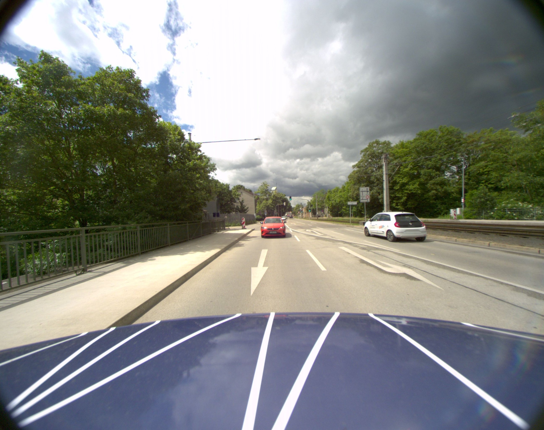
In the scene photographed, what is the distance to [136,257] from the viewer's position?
6.99m

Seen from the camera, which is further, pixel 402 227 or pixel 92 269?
pixel 402 227

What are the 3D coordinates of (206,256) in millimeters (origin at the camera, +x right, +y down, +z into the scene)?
(-2536, 1509, 7258)

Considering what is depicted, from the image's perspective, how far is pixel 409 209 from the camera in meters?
39.0

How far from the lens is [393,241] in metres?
9.60

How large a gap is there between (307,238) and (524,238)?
33.6 ft

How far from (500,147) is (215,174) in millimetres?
46020

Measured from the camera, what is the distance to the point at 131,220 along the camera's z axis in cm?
828

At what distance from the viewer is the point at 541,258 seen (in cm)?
616

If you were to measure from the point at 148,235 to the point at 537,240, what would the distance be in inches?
659

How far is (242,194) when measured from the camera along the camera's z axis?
71.6m

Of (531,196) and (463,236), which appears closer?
(463,236)

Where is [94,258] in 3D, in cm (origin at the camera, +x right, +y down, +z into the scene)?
(-513, 119, 550)

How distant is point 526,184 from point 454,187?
14.4 metres

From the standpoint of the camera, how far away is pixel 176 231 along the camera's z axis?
34.9 ft

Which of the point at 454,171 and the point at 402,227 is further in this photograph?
the point at 454,171

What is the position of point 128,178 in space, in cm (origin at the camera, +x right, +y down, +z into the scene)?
(-670, -178, 885)

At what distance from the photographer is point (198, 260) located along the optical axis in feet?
22.4

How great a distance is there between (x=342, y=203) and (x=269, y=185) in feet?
90.0

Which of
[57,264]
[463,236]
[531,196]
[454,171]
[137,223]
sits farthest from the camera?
[454,171]

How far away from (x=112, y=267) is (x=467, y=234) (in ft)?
56.7

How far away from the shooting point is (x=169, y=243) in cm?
931

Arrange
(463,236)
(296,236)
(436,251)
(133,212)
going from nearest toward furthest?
(436,251)
(133,212)
(463,236)
(296,236)
